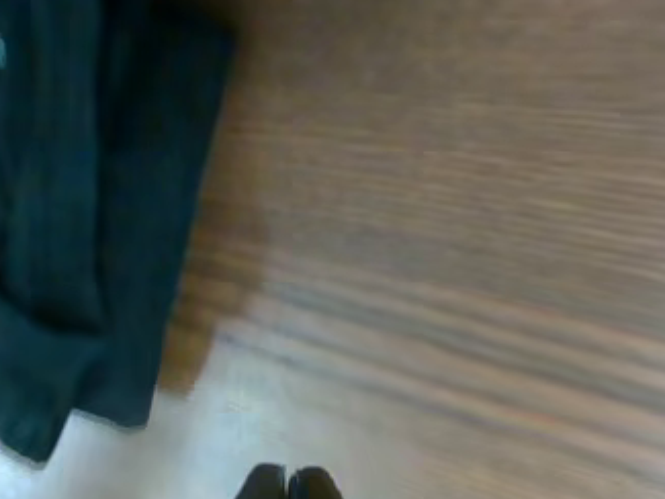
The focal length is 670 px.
Checking the spot at (520, 495) against the spot at (602, 158), the one with less depth is the spot at (602, 158).
The depth at the spot at (451, 289) is 7.0 inches.
In this image, the depth of the spot at (592, 461) is roughly 6.7 inches.
